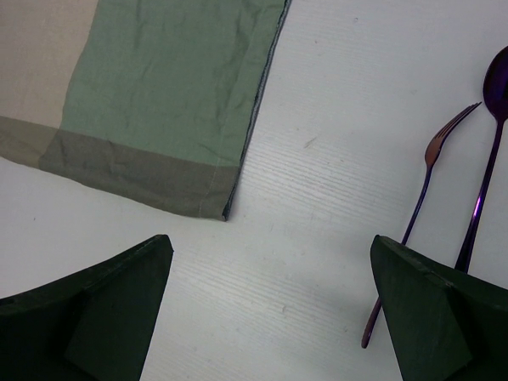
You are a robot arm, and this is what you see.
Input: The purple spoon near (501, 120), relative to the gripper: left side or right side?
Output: Right
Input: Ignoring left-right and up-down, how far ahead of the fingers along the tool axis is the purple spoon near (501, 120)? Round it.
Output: 13cm
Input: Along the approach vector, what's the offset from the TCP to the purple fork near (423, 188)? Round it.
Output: 10cm
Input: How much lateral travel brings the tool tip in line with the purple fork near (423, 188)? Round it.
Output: 12cm to the right
